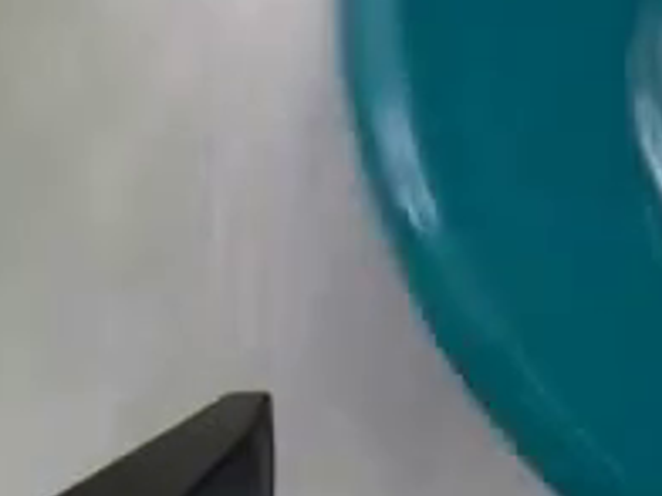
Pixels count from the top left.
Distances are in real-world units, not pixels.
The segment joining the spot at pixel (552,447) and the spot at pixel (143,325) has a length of 89 mm.
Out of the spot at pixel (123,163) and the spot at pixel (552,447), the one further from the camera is the spot at pixel (123,163).
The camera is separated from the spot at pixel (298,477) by 186 mm.
